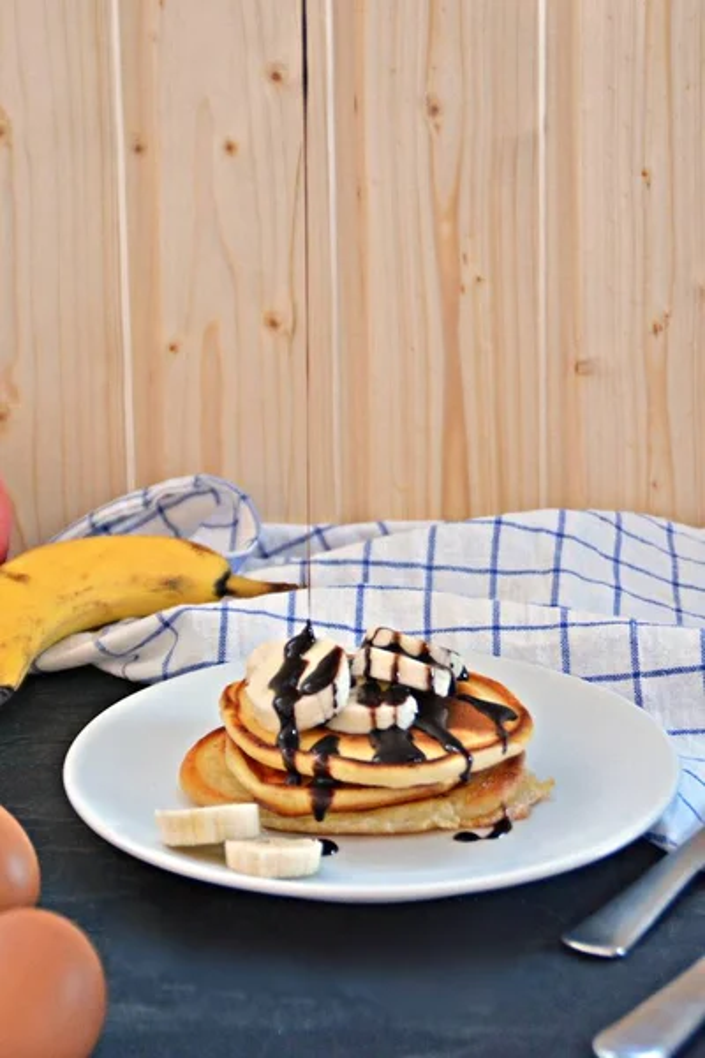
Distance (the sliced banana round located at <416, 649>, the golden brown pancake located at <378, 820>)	0.087 m
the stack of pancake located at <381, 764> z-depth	0.664 m
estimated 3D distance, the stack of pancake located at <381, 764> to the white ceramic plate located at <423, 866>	0.037 m
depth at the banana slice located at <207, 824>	0.647 m
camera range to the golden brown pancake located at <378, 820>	0.673 m
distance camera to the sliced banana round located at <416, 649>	0.741 m
